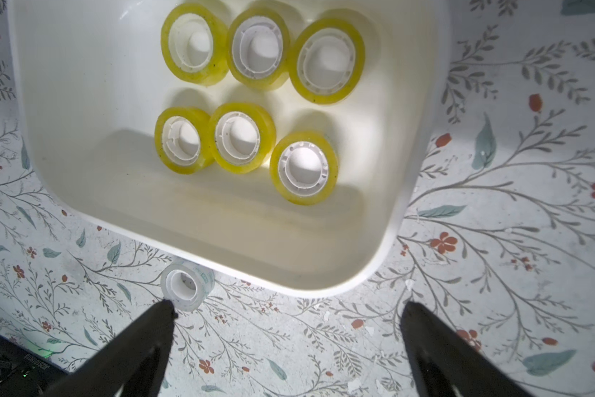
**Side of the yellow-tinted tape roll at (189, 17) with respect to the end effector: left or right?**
left

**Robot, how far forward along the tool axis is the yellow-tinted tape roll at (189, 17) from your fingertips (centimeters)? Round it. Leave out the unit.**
13

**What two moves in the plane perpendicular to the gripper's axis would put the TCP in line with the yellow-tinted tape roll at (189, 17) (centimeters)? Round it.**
7 left, then 11 up

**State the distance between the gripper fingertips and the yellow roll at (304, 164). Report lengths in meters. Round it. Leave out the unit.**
0.11

